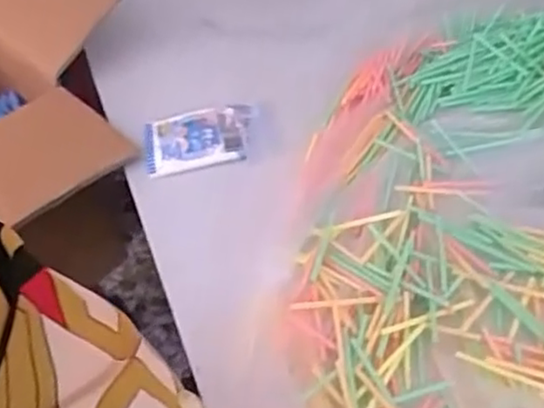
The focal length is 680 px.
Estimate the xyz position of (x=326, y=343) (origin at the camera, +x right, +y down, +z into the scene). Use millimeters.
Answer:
(33, 85, 411)

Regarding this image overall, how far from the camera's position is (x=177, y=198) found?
0.54m

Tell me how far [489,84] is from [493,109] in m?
0.03

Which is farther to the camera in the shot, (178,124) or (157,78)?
(157,78)

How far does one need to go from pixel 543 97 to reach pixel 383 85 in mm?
131

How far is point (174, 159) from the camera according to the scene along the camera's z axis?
54.0cm

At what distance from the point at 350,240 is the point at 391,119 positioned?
0.13 metres

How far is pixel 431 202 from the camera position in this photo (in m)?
0.48

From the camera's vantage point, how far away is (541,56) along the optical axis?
568mm

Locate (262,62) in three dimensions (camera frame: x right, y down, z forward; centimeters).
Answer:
(-0.9, -14.2, 68.4)

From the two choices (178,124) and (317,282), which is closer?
(317,282)

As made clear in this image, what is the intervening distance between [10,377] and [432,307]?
26.4cm

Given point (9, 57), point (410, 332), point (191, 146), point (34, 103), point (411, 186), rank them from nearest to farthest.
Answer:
point (410, 332), point (411, 186), point (191, 146), point (34, 103), point (9, 57)

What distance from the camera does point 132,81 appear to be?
72.0cm

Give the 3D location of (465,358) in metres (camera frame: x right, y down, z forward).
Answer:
(0.111, 0.089, 0.386)

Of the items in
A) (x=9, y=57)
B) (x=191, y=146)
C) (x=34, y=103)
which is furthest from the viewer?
(x=9, y=57)

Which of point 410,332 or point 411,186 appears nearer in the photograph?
point 410,332

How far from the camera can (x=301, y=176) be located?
1.737ft

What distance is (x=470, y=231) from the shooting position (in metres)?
0.46

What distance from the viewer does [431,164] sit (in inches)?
20.12

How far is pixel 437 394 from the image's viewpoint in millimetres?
381

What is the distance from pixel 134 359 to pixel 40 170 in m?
0.40
